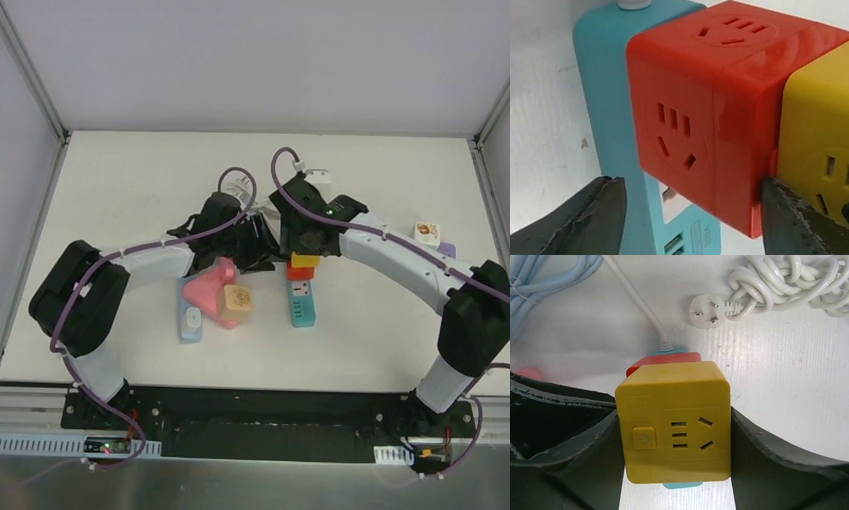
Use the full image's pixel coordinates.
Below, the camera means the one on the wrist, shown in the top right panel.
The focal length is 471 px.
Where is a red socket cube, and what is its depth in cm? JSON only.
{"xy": [716, 109], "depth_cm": 14.2}
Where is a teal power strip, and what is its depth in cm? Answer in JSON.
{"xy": [608, 71], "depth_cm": 17.6}
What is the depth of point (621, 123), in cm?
18.6
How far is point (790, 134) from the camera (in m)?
0.138
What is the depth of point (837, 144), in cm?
12.9
